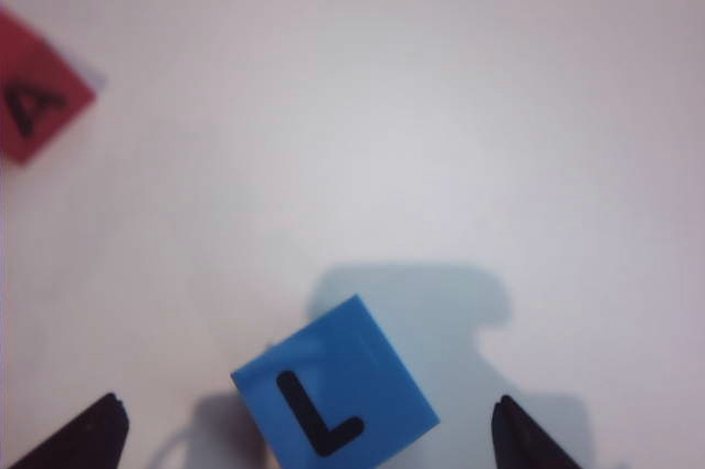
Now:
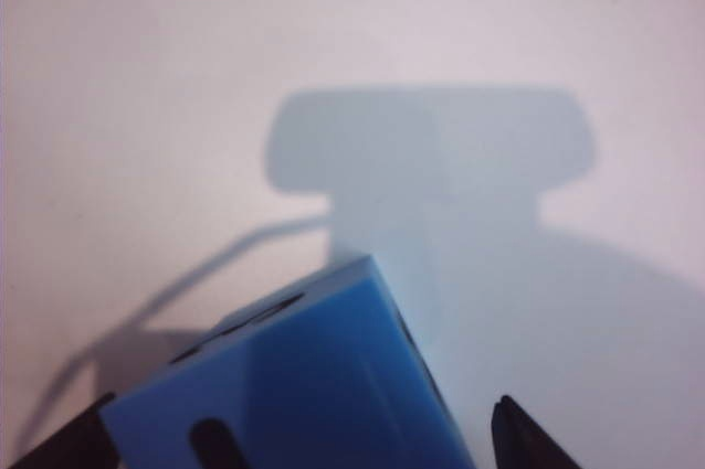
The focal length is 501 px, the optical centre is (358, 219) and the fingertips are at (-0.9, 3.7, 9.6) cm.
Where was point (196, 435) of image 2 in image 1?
[280, 382]
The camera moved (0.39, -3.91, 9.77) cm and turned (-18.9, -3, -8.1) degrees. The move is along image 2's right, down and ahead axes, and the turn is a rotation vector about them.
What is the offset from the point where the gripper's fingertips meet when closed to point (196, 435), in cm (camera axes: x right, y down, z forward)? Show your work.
Same point in image 1: (280, 382)
Lens distortion: small
Corrected for the turn = (280, 382) rotated by (18.9, 3, 8.1) degrees = (300, 201)
Parallax in y = 201 - 435 = -234 px
Pixels from centre = 201 - 219 = -18 px
Depth = (focal length * move down - pixels from centre * move ahead) / parallax = (501 * (-3.91) - (-18) * 9.77) / (-234) = (-1958.91 - (-175.86)) / (-234) = -1783.05 / (-234) = 7.6 cm
Right of the camera = (x - centre x) * depth / focal length = (196 - 358) * 7.6 / 501 = -2.5 cm
Down from the camera = (y - centre y) * depth / focal length = (435 - 219) * 7.6 / 501 = 3.3 cm
From the fingertips = (right, down, depth) - fingertips = (-2.5, 3.3, 7.6) - (-0.9, 3.7, 9.6) = (-1.6, -0.4, -2.0) cm
Is that point where the fingertips would close? maybe
